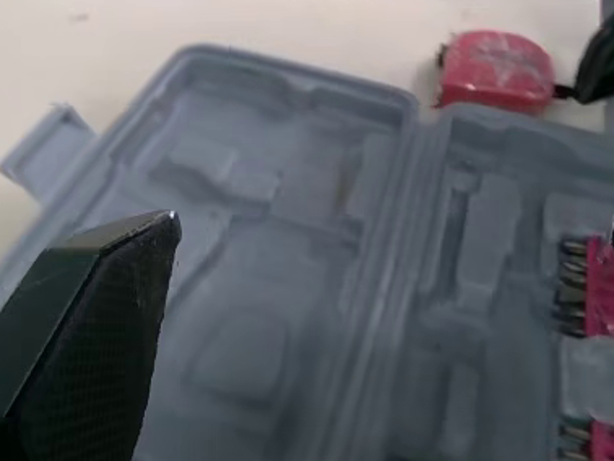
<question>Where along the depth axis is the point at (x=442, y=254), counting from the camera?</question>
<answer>24.4cm or so.</answer>
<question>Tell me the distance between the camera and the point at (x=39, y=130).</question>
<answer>About 24.3cm from the camera.</answer>
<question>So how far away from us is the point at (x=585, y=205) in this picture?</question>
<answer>It's roughly 26.5cm from the lens.</answer>
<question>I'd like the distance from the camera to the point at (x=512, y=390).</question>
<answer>I'd estimate 21.5cm.</answer>
